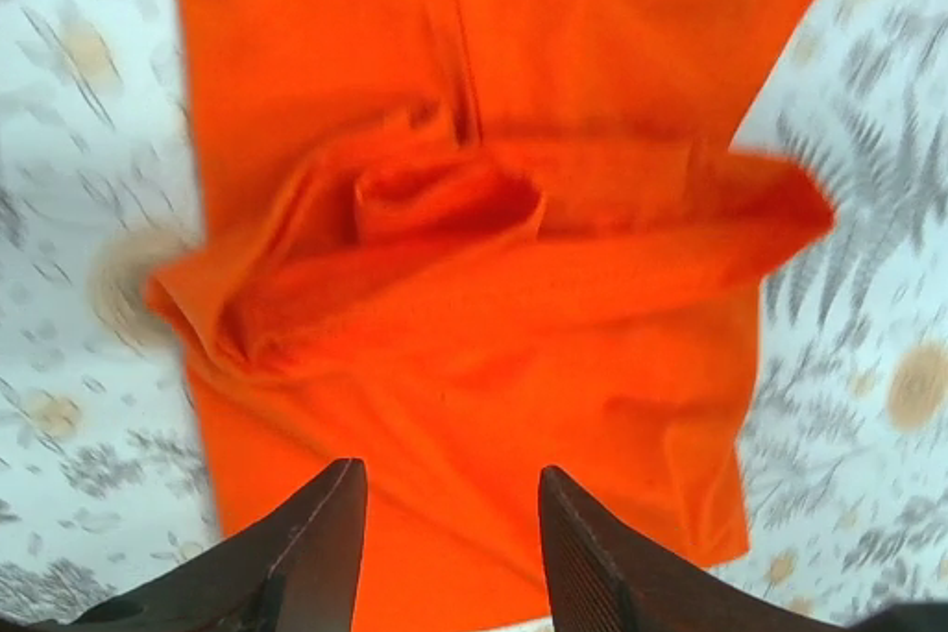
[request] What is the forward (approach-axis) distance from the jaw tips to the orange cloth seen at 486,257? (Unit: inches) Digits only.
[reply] 3.6
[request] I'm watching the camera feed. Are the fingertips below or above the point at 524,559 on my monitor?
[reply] Above
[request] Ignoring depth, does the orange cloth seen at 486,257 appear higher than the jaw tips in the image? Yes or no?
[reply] Yes
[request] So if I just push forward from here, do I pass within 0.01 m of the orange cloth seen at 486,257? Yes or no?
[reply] No
